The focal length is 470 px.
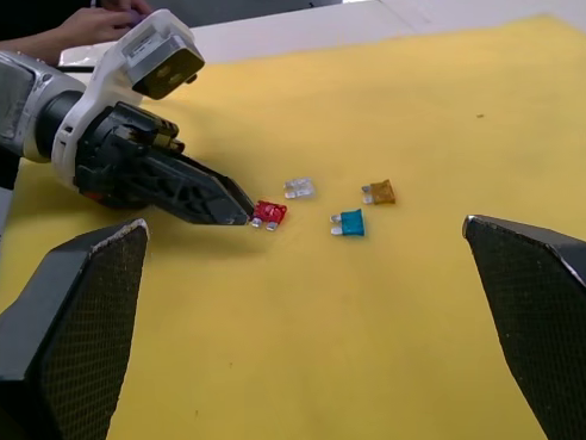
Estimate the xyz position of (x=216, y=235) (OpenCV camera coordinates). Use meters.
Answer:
(-0.047, 0.009, 0.287)

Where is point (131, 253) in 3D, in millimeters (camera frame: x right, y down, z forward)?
(-32, 7, 93)

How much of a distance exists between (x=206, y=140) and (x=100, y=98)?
101 mm

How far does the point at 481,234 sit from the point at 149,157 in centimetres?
21.2

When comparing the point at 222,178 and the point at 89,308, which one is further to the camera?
the point at 222,178

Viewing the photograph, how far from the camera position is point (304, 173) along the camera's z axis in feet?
1.068

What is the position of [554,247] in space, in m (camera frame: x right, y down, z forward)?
(0.042, 0.004, 0.078)

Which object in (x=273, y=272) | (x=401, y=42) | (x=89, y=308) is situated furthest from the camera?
(x=401, y=42)

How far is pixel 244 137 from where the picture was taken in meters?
0.358

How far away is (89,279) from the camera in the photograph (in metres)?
0.071

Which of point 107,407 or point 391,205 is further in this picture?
point 391,205

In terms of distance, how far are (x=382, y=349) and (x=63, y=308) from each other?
0.189 m

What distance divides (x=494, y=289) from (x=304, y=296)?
0.162 m

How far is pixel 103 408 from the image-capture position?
0.251 ft

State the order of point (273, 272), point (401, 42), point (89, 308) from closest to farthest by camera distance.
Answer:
point (89, 308), point (273, 272), point (401, 42)

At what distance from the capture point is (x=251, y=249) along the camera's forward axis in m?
0.278

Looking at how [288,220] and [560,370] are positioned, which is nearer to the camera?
[560,370]

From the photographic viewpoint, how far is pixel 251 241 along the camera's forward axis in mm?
283

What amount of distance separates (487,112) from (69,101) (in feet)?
1.009

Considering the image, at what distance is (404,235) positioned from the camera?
0.283 metres

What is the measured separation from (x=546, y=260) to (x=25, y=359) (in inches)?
3.06

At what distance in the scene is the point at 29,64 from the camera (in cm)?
28.8

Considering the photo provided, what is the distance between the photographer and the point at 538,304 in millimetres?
82
